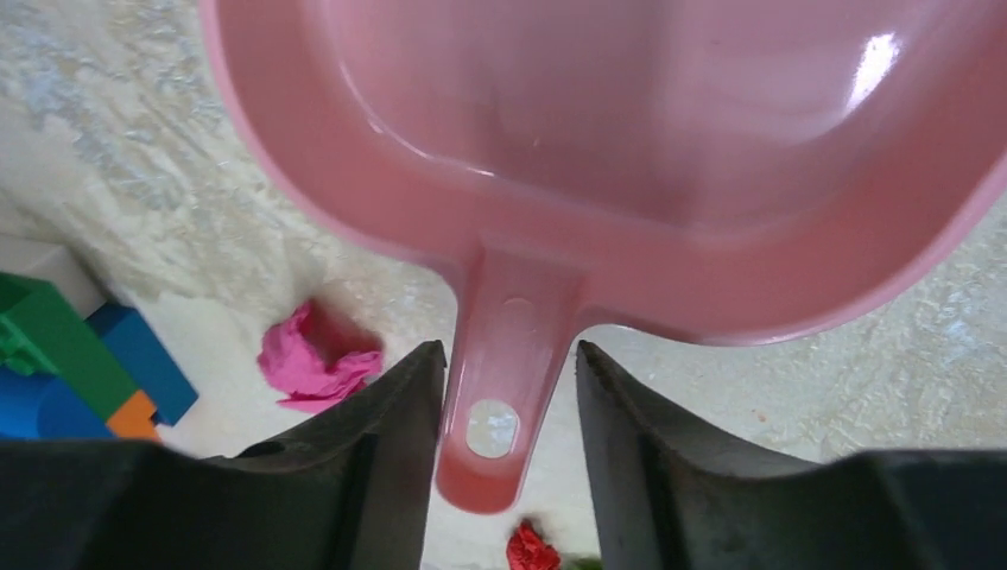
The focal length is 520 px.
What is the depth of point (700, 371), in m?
0.159
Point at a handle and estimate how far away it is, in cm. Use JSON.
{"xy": [515, 333], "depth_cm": 12.1}
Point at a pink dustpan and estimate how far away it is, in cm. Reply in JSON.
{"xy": [694, 171], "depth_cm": 11.8}
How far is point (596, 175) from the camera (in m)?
0.123
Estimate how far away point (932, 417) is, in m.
0.148
